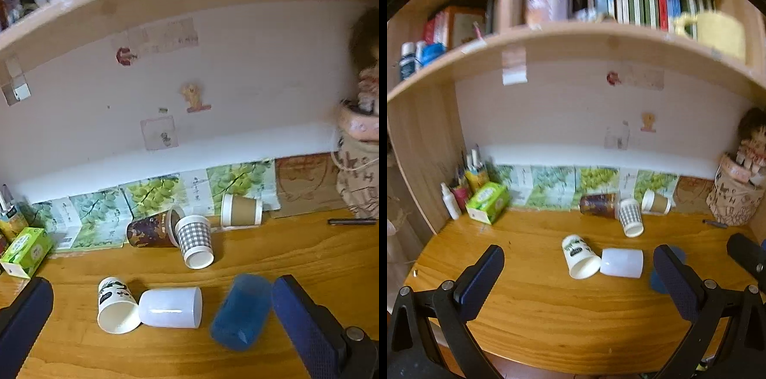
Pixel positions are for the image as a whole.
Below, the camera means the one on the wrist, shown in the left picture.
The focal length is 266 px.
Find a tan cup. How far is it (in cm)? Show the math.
Pixel: (241, 211)
Edge pixels: (220, 211), (262, 215)
Span in the image = √((262 − 220)² + (215 − 211)²) = 42 px
Actual span ≈ 8.3 cm
Depth = focal length × actual span / span in the image = 266 × 8.3 / 42 = 52.6 cm
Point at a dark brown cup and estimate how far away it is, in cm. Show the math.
Pixel: (153, 230)
Edge pixels: (153, 215), (153, 247)
Span in the image = 247 − 215 = 32 px
Actual span ≈ 6.4 cm
Depth = focal length × actual span / span in the image = 266 × 6.4 / 32 = 53.2 cm
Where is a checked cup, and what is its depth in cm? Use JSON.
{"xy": [195, 241], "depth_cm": 45.8}
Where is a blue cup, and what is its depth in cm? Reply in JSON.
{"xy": [241, 311], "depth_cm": 31.5}
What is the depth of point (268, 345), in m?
0.308
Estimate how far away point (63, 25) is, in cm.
23.0
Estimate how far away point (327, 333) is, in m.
0.066
